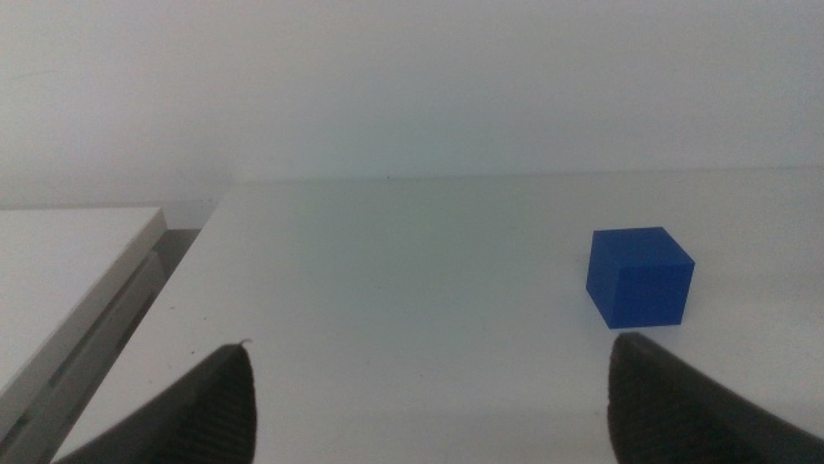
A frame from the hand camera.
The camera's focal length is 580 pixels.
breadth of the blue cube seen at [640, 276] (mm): 72
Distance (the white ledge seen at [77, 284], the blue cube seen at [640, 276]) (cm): 42.4
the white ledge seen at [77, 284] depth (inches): 18.4
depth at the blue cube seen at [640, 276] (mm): 381
